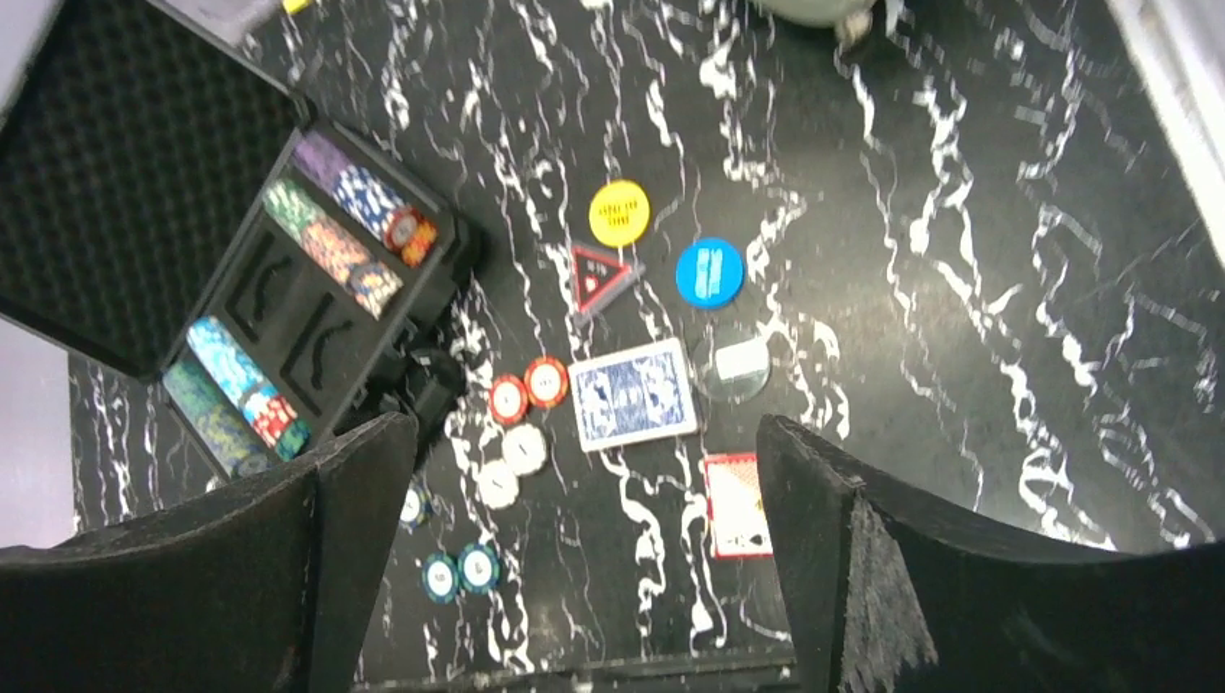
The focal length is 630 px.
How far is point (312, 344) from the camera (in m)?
0.560
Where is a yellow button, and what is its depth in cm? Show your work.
Location: (619, 215)
Edge pixels: (619, 181), (619, 247)
Span in pixels = 247 - 181 = 66 px
Actual span: about 5.4 cm
Depth = focal length * actual span / span in pixels = 630 * 5.4 / 66 = 51.5 cm
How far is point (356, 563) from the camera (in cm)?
11.7
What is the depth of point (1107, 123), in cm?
37.4
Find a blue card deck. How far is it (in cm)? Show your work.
Location: (632, 389)
Edge pixels: (576, 406), (689, 384)
Span in pixels = sqrt((689 - 576)^2 + (406 - 384)^2) = 115 px
Actual span: about 8.9 cm
Depth = focal length * actual span / span in pixels = 630 * 8.9 / 115 = 48.8 cm
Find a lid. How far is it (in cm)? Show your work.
Location: (146, 130)
Edge pixels: (33, 331), (197, 36)
Span in pixels = sqrt((197 - 33)^2 + (331 - 36)^2) = 338 px
Actual span: about 32.6 cm
Depth = focal length * actual span / span in pixels = 630 * 32.6 / 338 = 60.8 cm
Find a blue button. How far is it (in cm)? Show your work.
Location: (712, 266)
Edge pixels: (710, 238), (710, 308)
Span in pixels = 308 - 238 = 70 px
Actual span: about 5.1 cm
Depth = focal length * actual span / span in pixels = 630 * 5.1 / 70 = 45.9 cm
